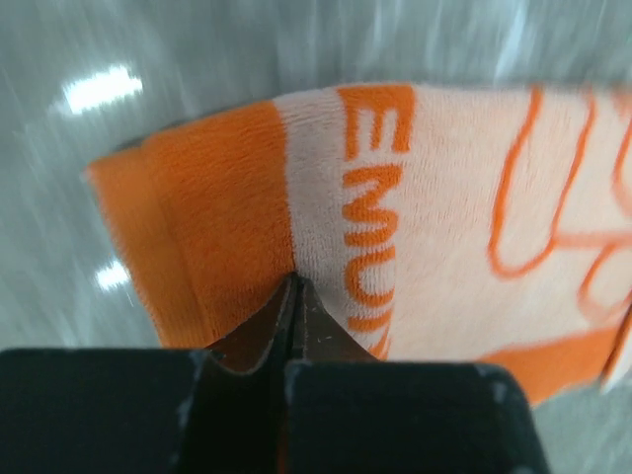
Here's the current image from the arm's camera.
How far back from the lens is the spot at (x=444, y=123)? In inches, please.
I'd estimate 5.5 inches.
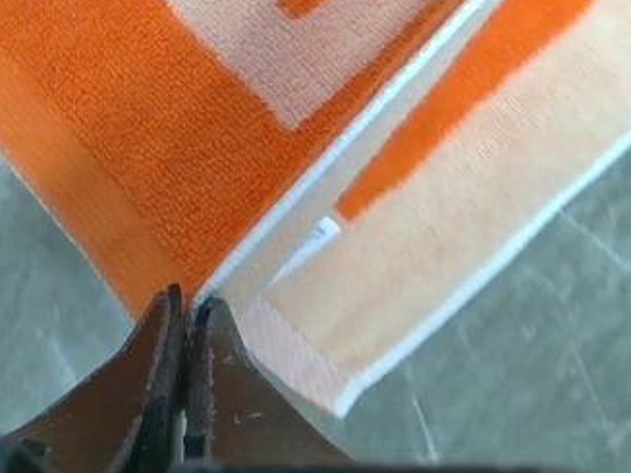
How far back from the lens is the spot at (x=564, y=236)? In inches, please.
I'd estimate 11.1 inches.
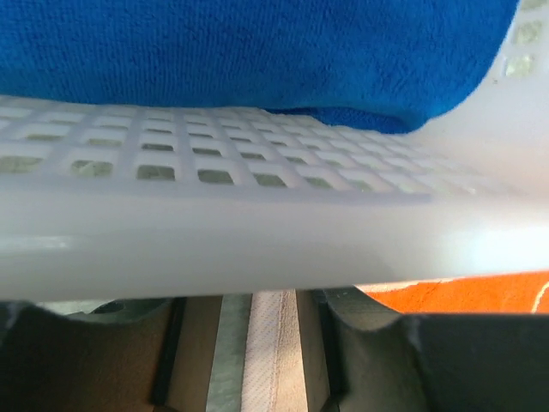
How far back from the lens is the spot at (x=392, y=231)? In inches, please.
I'd estimate 3.3 inches.
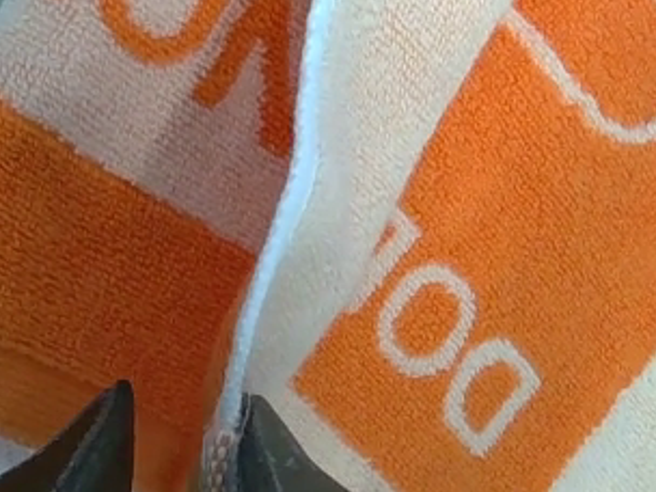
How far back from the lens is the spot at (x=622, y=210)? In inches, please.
I'd estimate 8.5 inches.
